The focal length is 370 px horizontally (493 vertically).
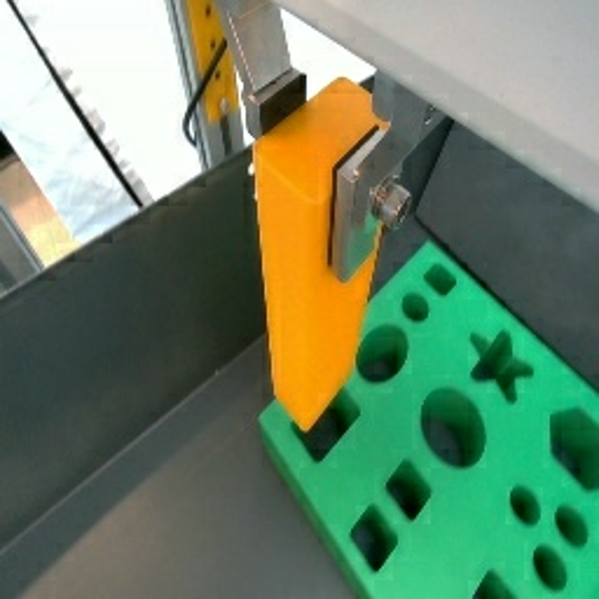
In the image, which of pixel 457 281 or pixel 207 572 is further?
pixel 457 281

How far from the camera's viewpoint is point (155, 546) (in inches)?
12.02

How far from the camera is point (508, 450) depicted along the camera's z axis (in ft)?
0.942

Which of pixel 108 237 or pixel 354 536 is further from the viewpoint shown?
pixel 354 536

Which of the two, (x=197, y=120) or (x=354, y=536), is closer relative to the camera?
(x=354, y=536)

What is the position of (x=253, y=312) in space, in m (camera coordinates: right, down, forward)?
(-0.040, 0.010, 0.379)

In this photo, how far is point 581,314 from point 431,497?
22.5 centimetres

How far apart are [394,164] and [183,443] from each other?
294 mm

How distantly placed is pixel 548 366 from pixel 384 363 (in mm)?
143

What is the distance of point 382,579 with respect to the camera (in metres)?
0.250

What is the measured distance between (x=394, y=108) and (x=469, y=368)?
25.7 cm

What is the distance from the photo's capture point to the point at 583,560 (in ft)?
0.830

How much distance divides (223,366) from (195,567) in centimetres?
14.0

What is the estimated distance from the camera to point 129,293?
0.968 ft

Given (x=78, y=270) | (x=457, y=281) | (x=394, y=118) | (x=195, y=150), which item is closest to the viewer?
(x=394, y=118)

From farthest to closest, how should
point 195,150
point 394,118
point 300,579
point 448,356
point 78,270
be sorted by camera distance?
point 195,150 > point 448,356 > point 300,579 > point 78,270 > point 394,118

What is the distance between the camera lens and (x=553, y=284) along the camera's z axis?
37.3 cm

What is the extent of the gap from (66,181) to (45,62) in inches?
4.81

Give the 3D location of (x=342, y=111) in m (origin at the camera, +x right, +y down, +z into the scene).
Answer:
(0.018, -0.051, 0.131)

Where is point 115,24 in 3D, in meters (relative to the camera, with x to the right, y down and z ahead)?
(-0.144, -0.168, 0.294)

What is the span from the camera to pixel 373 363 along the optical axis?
377 mm

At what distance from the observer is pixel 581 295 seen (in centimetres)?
35.8

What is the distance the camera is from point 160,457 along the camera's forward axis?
339mm
